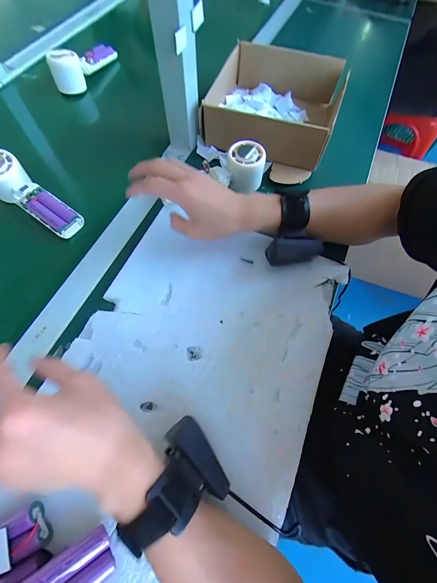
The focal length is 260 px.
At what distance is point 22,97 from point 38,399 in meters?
0.712

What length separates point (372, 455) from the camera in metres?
0.249

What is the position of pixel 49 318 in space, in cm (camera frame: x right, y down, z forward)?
(-21.4, 3.4, 33.5)

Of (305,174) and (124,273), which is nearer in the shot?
(124,273)

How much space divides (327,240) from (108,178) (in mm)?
601

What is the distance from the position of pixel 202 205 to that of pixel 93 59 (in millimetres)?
514

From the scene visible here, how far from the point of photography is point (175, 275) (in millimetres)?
353

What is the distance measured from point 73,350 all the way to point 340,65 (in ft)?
2.223

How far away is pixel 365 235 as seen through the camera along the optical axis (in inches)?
14.42

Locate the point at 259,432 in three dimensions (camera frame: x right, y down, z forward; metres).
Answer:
(0.043, 0.147, 0.276)

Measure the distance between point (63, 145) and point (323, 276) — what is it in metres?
0.687

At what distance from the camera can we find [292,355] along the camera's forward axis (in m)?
0.310

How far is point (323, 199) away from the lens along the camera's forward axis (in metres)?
0.344

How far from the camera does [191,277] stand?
1.164 ft

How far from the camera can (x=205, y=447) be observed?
0.812 ft

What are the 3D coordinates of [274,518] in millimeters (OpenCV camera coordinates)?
(54, 216, 251)

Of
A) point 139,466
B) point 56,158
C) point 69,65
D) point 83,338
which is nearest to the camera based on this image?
point 139,466

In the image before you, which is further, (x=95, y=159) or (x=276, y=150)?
(x=95, y=159)

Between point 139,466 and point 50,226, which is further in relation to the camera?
point 50,226

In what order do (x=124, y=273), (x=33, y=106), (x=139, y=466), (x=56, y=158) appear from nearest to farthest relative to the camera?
(x=139, y=466)
(x=124, y=273)
(x=33, y=106)
(x=56, y=158)

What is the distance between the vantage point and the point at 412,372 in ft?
0.799

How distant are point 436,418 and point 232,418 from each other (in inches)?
7.04

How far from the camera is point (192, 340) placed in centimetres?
32.2
